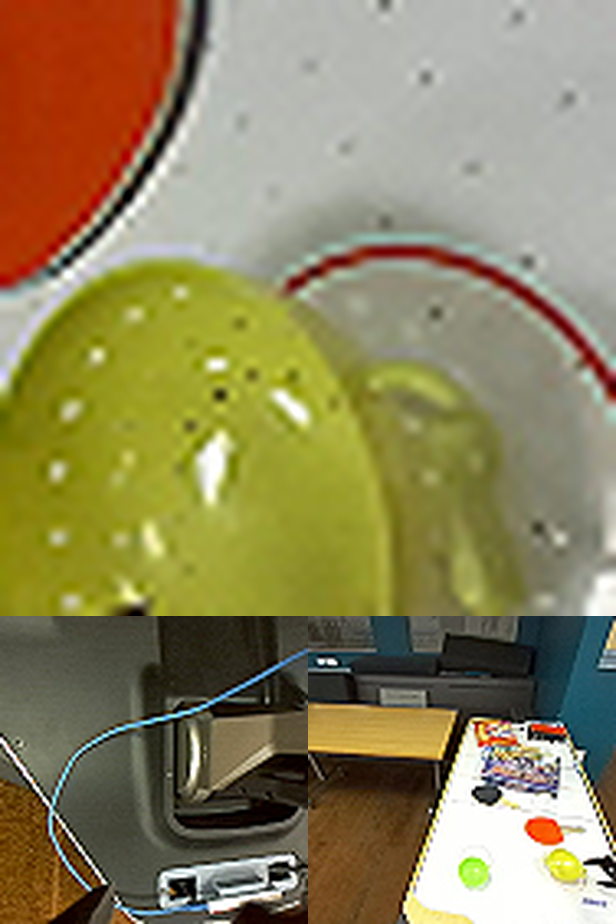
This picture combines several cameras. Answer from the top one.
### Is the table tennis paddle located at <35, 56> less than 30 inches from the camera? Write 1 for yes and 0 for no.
1

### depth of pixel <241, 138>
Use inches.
The camera is 10.3 inches from pixel <241, 138>.

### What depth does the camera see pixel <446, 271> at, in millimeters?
Depth: 220 millimeters.

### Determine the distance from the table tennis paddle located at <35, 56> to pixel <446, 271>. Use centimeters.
approx 16.9 centimeters

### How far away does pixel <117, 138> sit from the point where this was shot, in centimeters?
27.8 centimeters from the camera.

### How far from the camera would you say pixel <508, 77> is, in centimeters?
It's roughly 21.0 centimeters from the lens.

